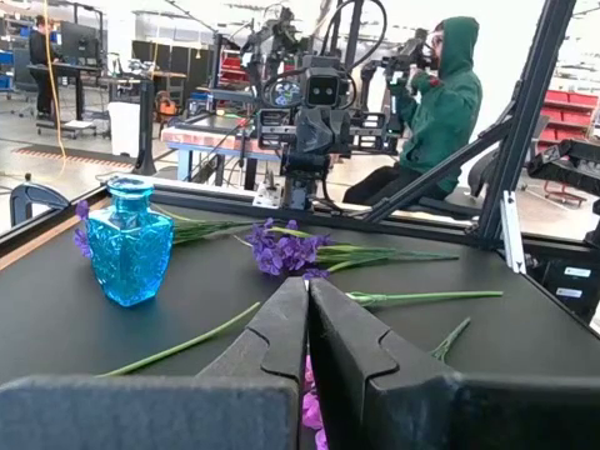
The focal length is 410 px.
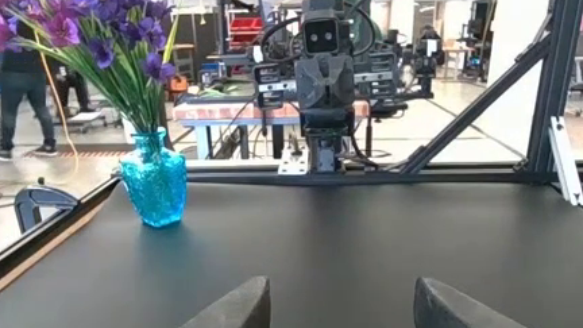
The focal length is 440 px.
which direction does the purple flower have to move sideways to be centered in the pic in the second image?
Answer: Right
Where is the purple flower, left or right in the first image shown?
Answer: Left
